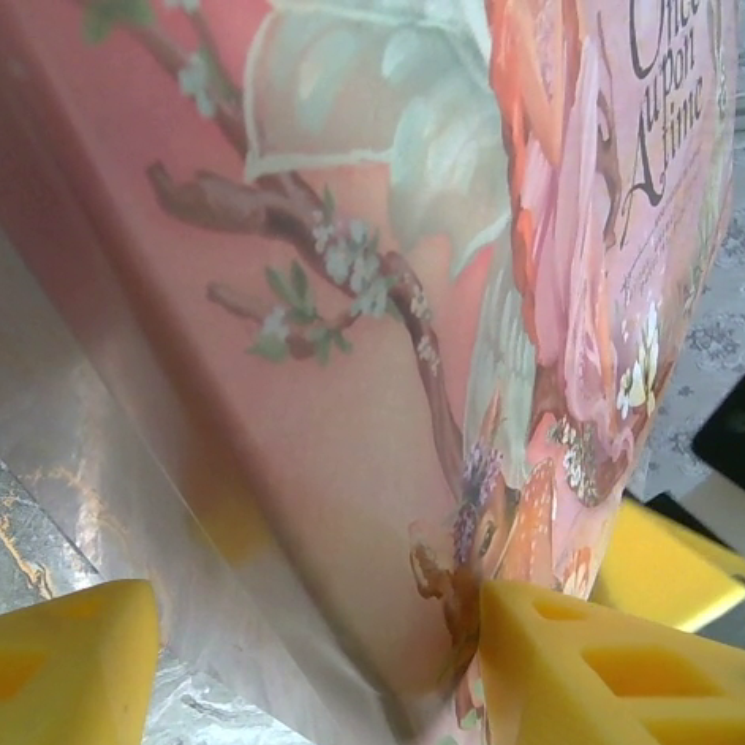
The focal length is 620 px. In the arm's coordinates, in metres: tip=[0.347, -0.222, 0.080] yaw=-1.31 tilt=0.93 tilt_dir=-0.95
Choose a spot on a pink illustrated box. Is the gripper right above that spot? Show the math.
Pink illustrated box: pixel (408, 236)
Spot straight below the gripper: (313, 614)
Offset right in the picture ≈ -0.006 m, ignoring height (the point only appears right of the landing spot because of the viewpoint)
Offset up in the picture ≈ 0.054 m
Picture right, in the arm's axes = (cos(yaw), sin(yaw)) = (cos(-1.31), sin(-1.31)) = (0.258, -0.966)
Picture up, in the arm's axes = (-sin(yaw), cos(yaw)) = (0.966, 0.258)
Move = offset right × picture right + offset up × picture up = -0.006 × (0.258, -0.966) + 0.054 × (0.966, 0.258) = (0.051, 0.020) m
Target = tip + move = (0.347, -0.222) + (0.051, 0.020) = (0.398, -0.202) m
Distance to move = √(0.051² + 0.020²) = 0.055 m
Lined up (within 0.02 m)? 0.055 ≥ 0.02, so no
